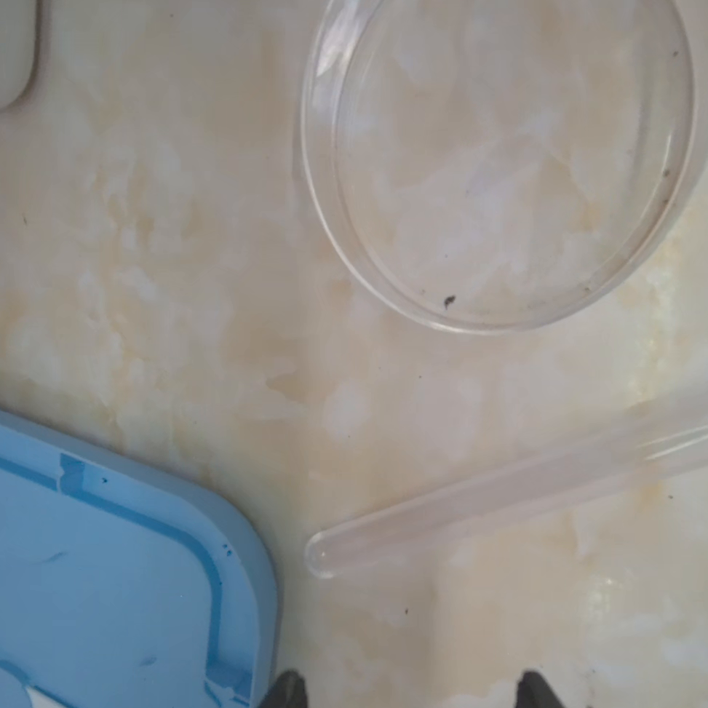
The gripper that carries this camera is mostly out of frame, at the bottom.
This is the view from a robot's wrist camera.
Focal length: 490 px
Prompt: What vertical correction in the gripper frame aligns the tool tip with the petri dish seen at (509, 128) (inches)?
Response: The gripper's vertical error to the petri dish seen at (509, 128), expressed in its own frame, is 3.7 inches up.

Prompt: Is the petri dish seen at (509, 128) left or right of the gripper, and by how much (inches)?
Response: Approximately 1.1 inches to the right.

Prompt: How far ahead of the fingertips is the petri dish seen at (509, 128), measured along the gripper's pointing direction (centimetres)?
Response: The petri dish seen at (509, 128) is 7.6 centimetres ahead.

